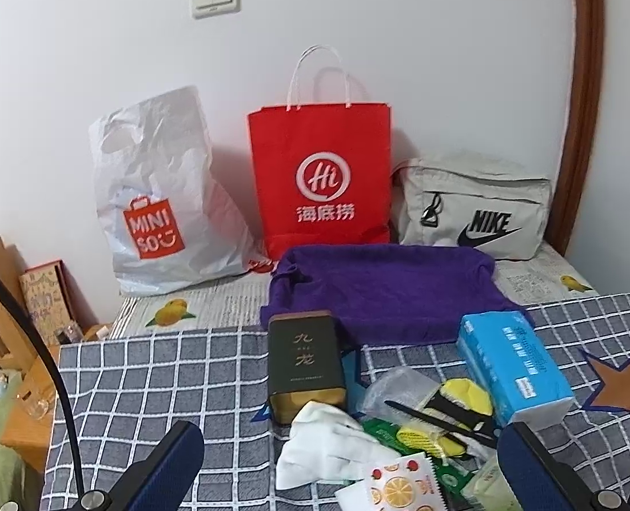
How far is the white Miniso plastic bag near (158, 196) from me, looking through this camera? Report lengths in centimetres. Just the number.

47.3

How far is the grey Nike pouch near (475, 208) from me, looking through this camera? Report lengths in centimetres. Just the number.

58.9

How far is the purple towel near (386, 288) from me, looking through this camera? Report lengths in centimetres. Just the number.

54.7

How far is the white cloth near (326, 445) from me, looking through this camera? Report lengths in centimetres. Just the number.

27.7

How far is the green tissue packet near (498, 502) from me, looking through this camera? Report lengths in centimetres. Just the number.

21.0

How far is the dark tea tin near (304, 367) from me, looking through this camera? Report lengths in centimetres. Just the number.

33.9

